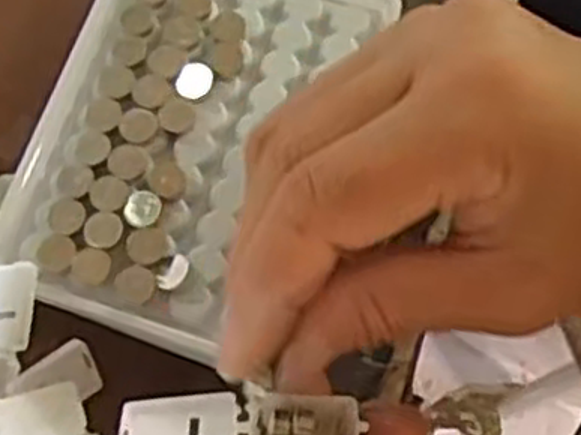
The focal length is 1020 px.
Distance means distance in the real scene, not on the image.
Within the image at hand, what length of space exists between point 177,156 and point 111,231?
3.2 centimetres

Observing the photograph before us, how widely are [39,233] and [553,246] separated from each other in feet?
0.501

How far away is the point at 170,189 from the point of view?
30.4cm

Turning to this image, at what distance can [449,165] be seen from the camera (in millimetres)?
201

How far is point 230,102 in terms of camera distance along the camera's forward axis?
31.9 cm

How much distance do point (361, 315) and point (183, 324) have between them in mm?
81

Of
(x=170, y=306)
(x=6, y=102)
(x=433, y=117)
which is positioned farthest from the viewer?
(x=6, y=102)

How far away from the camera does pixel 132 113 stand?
31.0 centimetres

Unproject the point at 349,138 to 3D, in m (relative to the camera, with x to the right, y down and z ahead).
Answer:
(0.012, -0.016, 0.211)

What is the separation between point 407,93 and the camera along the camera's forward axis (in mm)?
210

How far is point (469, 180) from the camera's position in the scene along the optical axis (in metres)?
0.203

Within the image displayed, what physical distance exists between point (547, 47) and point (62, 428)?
171 millimetres

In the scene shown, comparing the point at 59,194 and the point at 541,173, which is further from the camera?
the point at 59,194

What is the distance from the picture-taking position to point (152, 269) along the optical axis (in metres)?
0.296

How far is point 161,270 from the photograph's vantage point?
11.69 inches

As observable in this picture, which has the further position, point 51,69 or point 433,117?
point 51,69

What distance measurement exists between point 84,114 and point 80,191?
27 mm

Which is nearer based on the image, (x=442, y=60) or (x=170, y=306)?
(x=442, y=60)

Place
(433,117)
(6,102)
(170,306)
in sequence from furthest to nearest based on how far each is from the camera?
(6,102), (170,306), (433,117)

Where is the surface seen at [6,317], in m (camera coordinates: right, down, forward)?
(-0.082, 0.029, 0.292)

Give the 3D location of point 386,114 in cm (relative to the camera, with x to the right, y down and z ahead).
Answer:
(1.9, -2.1, 20.9)

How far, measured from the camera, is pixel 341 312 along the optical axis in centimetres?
22.7

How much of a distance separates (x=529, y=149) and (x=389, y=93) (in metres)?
0.031
